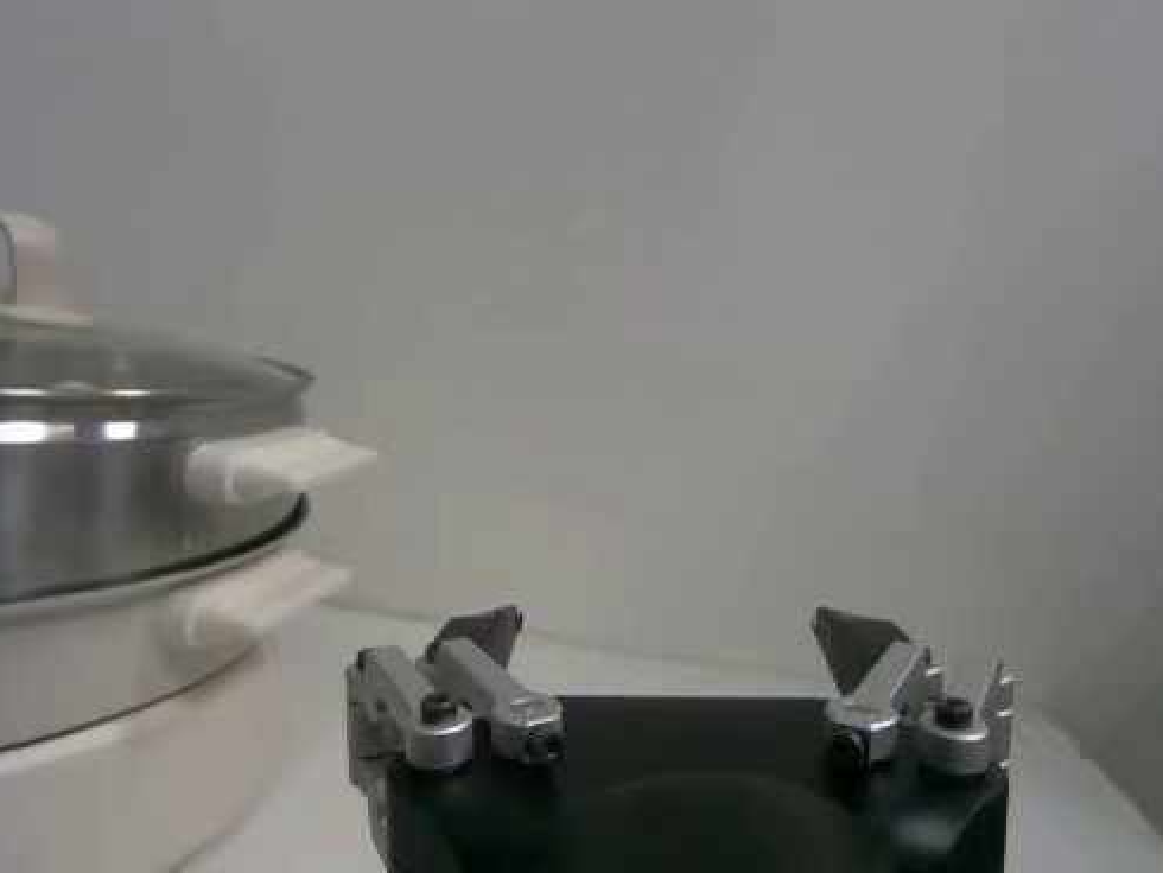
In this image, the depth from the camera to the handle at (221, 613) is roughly 30.8 cm.
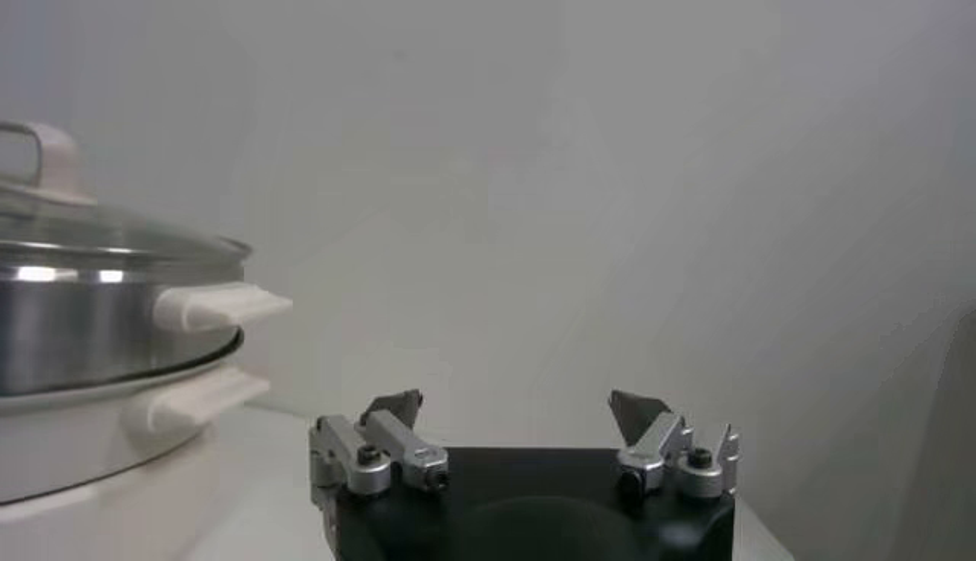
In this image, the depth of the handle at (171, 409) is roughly 28.1 cm.
